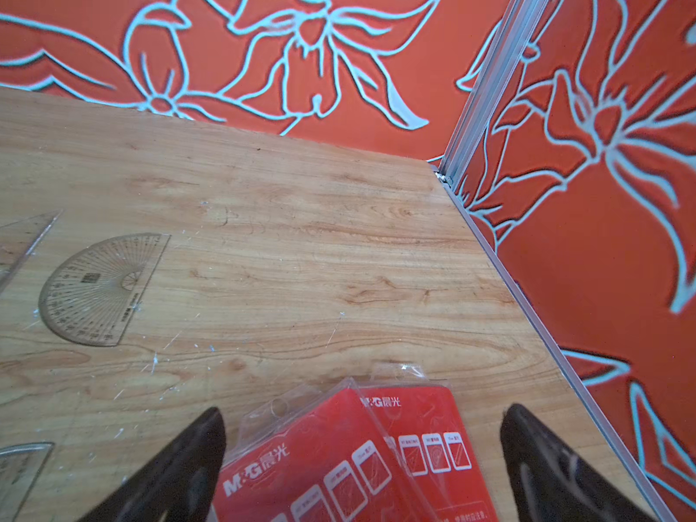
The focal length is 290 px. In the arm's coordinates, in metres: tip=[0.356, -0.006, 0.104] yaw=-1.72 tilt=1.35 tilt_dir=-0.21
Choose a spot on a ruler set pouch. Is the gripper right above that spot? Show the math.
Ruler set pouch: pixel (312, 464)
Going straight down, the gripper lands at: (330, 488)
Offset right in the image: about -0.010 m
Offset up in the image: about 0.008 m
Image right, in the arm's axes = (cos(yaw), sin(yaw)) = (cos(-1.72), sin(-1.72)) = (-0.149, -0.989)
Image up, in the arm's axes = (-sin(yaw), cos(yaw)) = (0.989, -0.149)
Move = offset right * image right + offset up * image up = -0.010 * (-0.149, -0.989) + 0.008 * (0.989, -0.149) = (0.009, 0.009) m
Goal = tip + move = (0.356, -0.006) + (0.009, 0.009) = (0.365, 0.003) m
Distance to move = sqrt(0.009^2 + 0.009^2) = 0.013 m
Lined up (within 0.02 m)? 0.013 < 0.02, so yes
